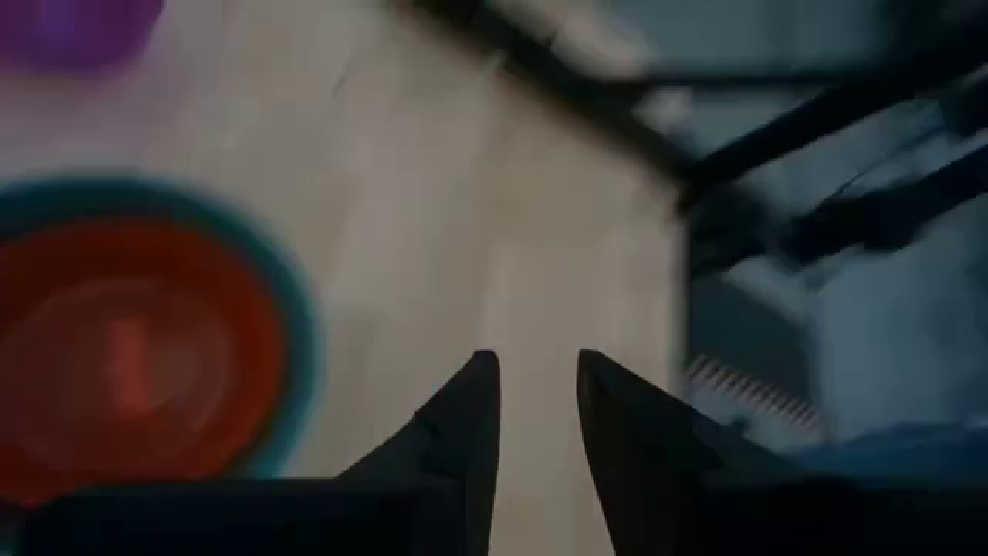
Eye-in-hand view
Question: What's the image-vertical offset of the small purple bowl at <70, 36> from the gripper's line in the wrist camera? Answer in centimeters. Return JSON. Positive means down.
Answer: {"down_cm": -9.5}

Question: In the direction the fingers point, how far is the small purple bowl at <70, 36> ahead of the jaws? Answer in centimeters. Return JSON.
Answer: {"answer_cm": 25.0}

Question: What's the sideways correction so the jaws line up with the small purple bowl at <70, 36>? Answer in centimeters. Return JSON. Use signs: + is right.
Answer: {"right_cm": -28.2}

